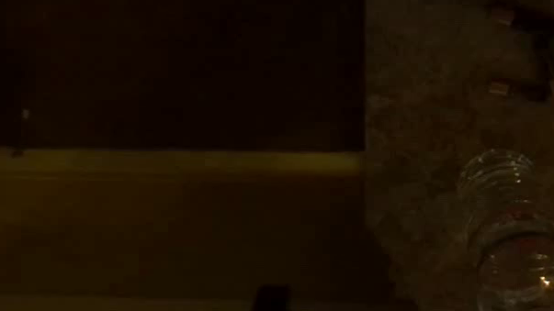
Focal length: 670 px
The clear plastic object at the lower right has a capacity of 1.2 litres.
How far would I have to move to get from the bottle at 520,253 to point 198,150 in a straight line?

~0.829 m

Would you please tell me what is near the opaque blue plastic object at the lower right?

The plastic object at the lower right is actually clear and see-through, not opaque blue.

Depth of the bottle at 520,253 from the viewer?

~0.388 m

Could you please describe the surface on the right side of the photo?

It is a dark, mottled surface that looks a bit like stone.

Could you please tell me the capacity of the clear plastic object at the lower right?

1.2 litres

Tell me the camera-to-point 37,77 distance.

~1.157 m

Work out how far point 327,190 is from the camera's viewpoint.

~1.039 m

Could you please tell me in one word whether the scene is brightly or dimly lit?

Dim

